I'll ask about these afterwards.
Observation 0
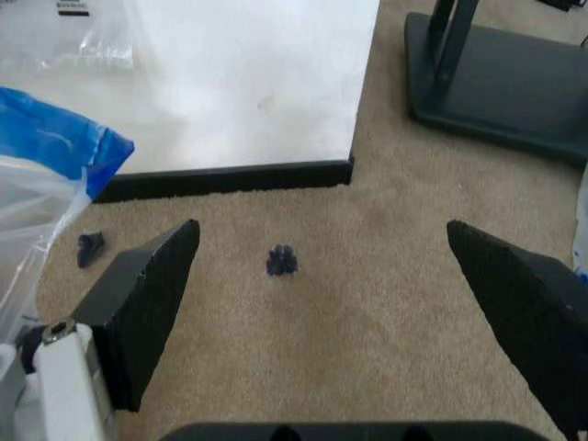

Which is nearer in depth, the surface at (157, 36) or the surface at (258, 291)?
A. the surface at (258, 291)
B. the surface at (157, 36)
B
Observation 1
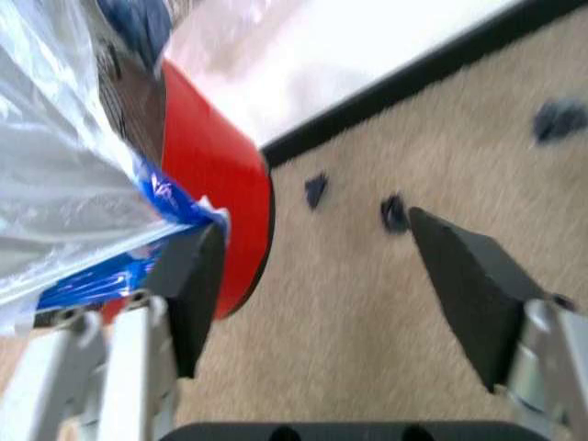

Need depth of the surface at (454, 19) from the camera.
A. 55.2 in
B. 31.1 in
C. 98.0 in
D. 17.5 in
D
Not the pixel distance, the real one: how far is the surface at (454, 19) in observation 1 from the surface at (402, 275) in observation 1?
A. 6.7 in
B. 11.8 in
B
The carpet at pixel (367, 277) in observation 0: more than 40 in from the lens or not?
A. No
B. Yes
A
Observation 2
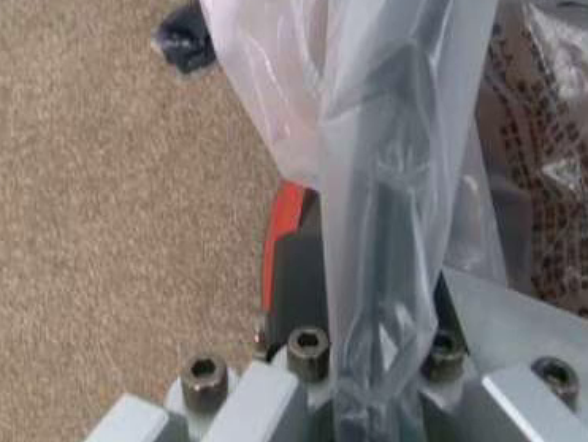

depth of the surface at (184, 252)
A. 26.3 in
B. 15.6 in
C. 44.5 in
B
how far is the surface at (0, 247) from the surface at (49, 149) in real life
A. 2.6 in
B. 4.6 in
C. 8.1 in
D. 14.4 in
A
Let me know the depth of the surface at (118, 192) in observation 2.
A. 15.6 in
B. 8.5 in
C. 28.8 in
A
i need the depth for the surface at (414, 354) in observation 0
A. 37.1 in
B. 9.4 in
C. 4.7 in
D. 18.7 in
D
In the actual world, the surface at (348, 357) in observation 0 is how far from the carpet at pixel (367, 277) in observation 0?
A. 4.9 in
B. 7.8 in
A
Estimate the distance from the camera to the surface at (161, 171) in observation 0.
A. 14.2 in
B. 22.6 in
B
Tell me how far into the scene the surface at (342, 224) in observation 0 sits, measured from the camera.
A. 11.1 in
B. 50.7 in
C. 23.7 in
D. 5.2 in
C
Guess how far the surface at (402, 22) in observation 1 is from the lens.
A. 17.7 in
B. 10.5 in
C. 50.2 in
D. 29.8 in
A
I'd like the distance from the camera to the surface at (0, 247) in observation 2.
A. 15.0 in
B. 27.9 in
A
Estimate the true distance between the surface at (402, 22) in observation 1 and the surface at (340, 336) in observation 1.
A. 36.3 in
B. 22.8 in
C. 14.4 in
C
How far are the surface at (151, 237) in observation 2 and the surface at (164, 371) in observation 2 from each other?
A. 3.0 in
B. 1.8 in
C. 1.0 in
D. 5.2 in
A
